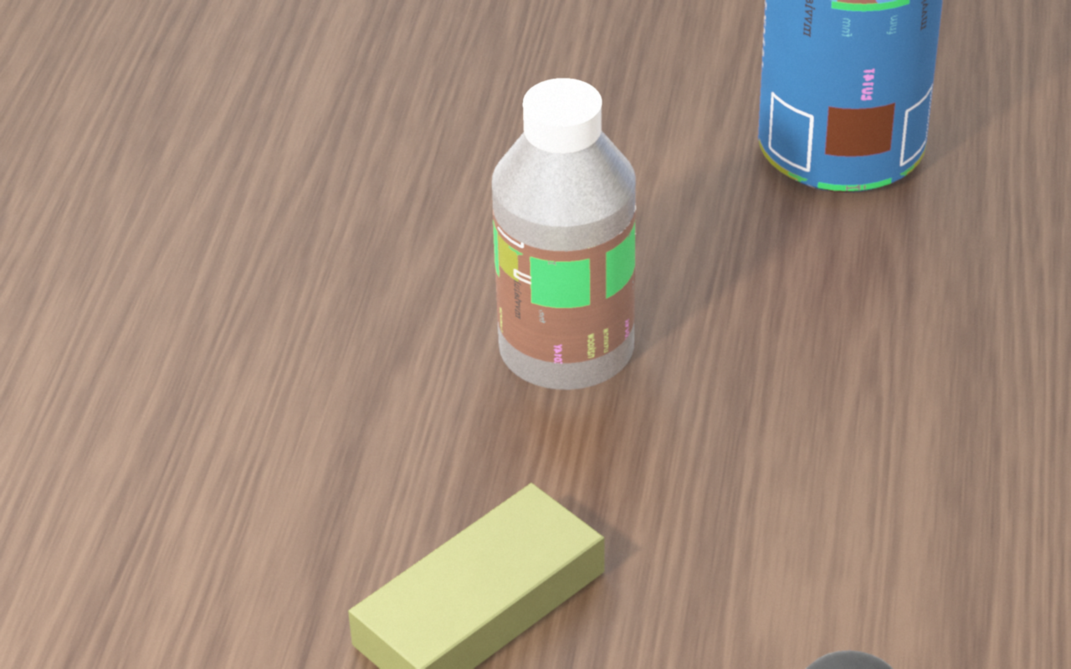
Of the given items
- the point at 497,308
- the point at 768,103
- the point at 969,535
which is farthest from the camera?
the point at 768,103

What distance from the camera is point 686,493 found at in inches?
37.05

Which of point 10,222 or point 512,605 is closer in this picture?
point 512,605

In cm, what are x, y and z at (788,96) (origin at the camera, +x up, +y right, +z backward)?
(10.4, 11.1, -104.7)

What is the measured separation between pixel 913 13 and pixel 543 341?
0.698 ft

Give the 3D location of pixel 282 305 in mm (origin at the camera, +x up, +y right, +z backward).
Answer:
(12, -109, -1028)

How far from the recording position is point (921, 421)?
38.11 inches

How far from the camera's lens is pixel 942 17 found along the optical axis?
46.16 inches

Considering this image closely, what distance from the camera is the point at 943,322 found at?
101.1cm

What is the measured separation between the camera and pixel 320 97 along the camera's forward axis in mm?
1136

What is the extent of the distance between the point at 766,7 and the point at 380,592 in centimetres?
32.8

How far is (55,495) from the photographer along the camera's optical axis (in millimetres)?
948

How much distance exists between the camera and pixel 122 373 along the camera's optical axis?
3.277ft

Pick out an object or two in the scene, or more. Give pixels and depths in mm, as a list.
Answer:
- block (479, 587): 880 mm

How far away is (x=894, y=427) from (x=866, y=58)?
0.538ft

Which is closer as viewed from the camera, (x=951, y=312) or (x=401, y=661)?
(x=401, y=661)

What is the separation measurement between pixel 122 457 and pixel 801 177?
32.8 cm

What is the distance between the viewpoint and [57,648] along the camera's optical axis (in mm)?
890
